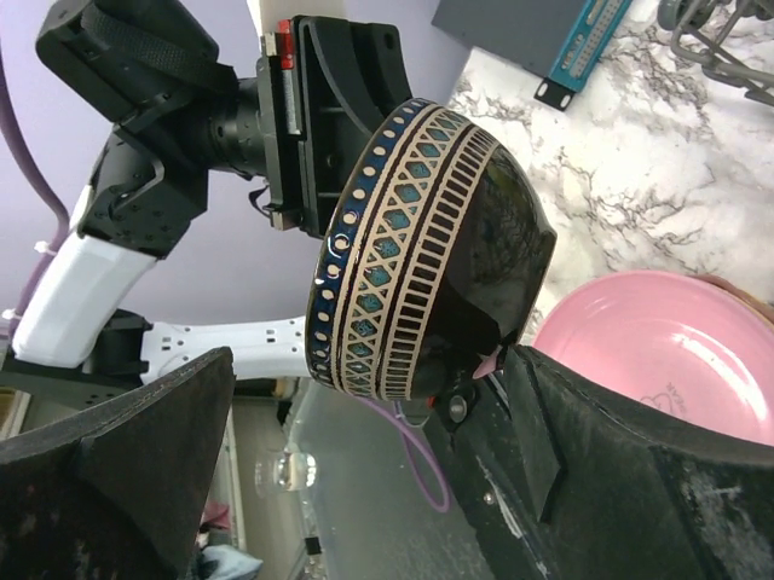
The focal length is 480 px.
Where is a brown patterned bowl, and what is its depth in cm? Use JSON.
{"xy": [439, 242], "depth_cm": 12.8}
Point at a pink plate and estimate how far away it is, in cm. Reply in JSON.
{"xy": [665, 338], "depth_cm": 30.1}
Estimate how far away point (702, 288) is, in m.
0.266
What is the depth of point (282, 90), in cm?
22.0
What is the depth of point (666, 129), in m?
0.373
